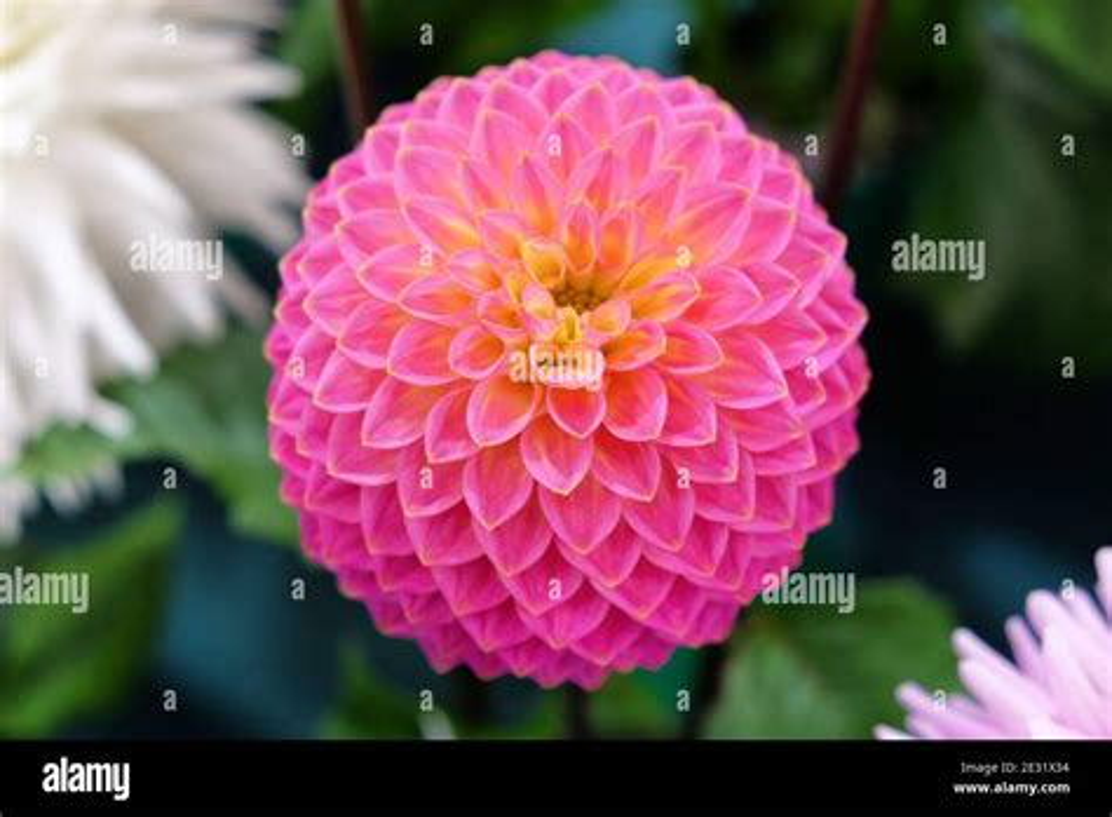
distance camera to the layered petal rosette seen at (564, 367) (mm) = 387
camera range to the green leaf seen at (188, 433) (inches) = 18.9
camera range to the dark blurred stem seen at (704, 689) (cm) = 47.1
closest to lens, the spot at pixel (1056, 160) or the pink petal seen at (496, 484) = pink petal seen at (496, 484)
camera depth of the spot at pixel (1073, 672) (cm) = 40.7
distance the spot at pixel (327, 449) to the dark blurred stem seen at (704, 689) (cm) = 11.9
